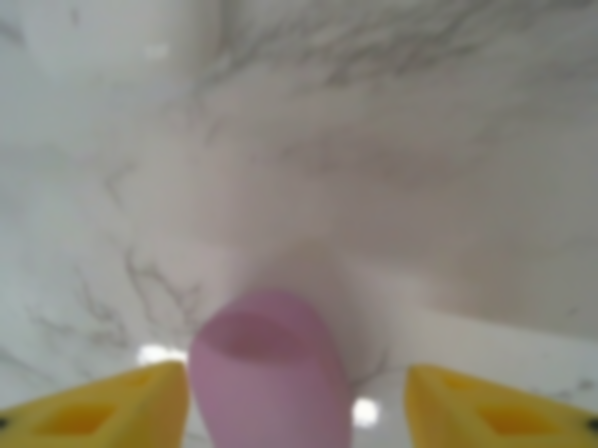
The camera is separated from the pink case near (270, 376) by 9.8 cm.
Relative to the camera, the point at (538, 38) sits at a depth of 9.3 cm.
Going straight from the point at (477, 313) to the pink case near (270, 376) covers 6.0 cm.
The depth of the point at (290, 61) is 10.9 cm.
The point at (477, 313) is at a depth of 10.8 cm.
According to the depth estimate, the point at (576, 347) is 10.3 cm from the camera.
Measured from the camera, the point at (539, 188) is 9.8 cm away.
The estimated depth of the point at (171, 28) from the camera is 9.7 cm.
